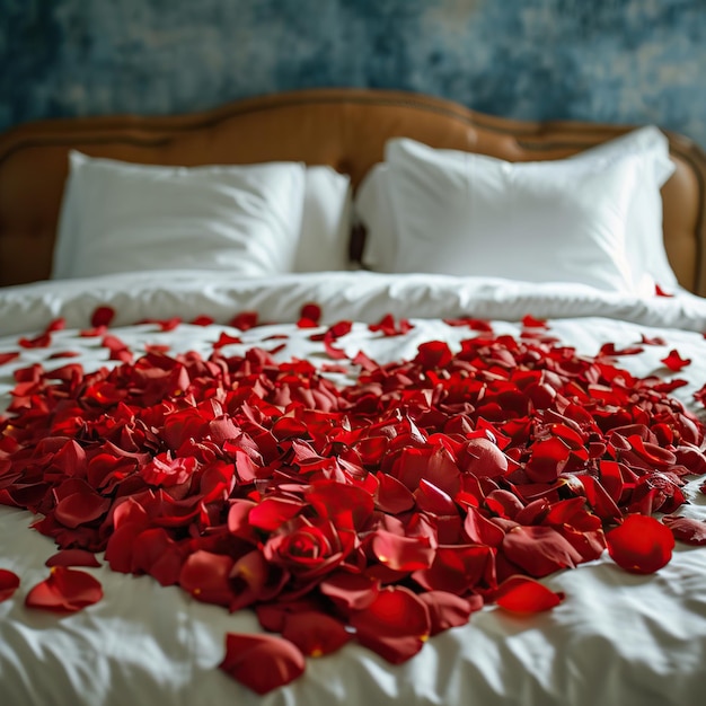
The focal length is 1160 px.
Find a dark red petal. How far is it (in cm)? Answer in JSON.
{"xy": [262, 661], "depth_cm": 80.6}
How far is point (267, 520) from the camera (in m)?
0.87
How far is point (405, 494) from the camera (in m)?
0.91
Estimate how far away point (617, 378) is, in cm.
119.2
